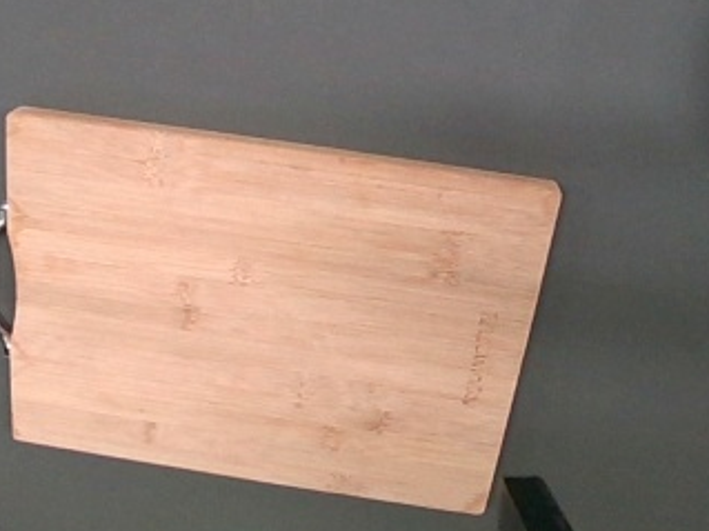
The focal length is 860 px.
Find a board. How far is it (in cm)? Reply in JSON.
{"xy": [274, 312], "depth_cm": 54.2}
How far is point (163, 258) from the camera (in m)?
0.538
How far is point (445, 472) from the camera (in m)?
0.573
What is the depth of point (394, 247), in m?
0.518
